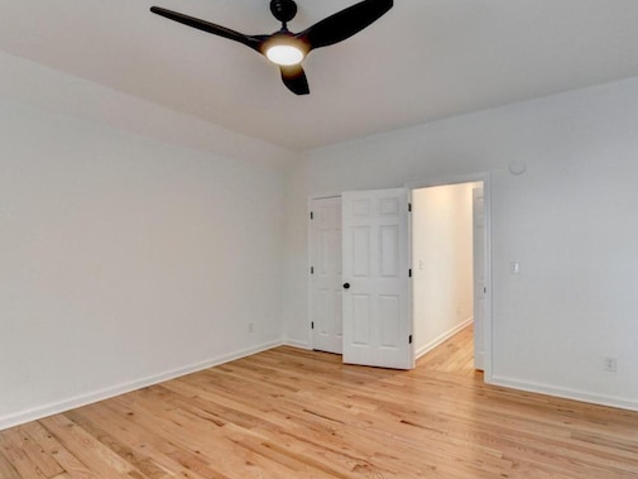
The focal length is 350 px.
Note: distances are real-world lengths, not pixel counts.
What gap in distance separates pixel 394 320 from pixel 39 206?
3.60 m

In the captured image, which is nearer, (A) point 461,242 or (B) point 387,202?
(B) point 387,202

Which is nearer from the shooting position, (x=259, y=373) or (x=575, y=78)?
(x=575, y=78)

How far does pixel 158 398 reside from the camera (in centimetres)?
339

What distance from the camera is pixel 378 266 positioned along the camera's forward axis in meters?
4.18

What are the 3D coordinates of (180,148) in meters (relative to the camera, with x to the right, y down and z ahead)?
(-1.57, -1.03, 4.12)

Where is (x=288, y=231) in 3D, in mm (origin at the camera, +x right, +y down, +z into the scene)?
(-439, -110, 5300)

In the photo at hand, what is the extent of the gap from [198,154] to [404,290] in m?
2.93

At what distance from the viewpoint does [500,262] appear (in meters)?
3.39

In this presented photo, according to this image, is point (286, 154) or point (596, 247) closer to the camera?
point (596, 247)

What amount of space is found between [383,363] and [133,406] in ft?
8.45

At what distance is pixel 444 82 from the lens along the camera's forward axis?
116 inches

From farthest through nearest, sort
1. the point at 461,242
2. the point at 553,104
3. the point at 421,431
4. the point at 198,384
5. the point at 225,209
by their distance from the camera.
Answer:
the point at 461,242 > the point at 225,209 > the point at 198,384 > the point at 553,104 > the point at 421,431

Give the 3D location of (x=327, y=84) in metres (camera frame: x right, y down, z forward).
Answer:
(0.09, -1.32, 3.00)

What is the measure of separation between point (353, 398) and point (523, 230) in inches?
91.2

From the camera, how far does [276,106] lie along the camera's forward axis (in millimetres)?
3504

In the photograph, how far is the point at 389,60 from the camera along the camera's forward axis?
2594 millimetres

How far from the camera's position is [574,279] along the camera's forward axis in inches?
118

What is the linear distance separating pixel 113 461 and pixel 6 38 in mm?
2906

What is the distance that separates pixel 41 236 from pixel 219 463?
2.41m

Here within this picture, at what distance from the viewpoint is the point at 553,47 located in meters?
2.37

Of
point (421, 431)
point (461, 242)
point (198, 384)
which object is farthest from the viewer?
point (461, 242)

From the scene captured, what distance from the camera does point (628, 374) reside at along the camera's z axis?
2.73m
